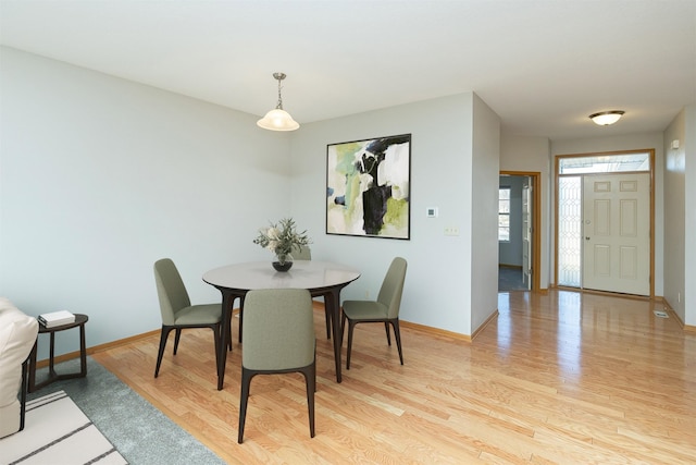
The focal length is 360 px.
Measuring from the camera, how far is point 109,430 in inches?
84.0

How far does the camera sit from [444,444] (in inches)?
80.5

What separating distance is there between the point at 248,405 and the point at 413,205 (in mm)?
2594

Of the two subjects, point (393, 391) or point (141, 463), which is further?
point (393, 391)

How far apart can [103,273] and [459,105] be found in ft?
12.4

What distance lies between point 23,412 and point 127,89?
2.74 m

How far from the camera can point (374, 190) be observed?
434 centimetres

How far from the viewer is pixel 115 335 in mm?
3441

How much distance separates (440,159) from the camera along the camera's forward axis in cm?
384

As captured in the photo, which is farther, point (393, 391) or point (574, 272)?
point (574, 272)

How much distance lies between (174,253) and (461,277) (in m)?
3.04

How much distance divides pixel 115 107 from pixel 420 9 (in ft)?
9.36

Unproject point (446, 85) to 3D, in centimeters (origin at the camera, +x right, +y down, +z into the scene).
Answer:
(94, -140, 346)

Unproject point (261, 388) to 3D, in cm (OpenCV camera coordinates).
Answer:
(-64, 115, 267)

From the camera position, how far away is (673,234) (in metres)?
4.64

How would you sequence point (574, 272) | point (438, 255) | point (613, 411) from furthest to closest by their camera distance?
1. point (574, 272)
2. point (438, 255)
3. point (613, 411)

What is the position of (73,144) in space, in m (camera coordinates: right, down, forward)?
(-2.36, -0.76, 3.11)

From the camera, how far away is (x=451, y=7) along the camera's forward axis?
2.15 metres

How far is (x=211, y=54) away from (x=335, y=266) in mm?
2046

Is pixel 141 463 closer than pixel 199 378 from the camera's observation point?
Yes

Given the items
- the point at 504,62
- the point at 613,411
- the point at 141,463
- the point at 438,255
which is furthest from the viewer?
the point at 438,255

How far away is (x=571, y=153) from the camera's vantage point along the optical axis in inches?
237

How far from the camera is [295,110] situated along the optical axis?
4383mm
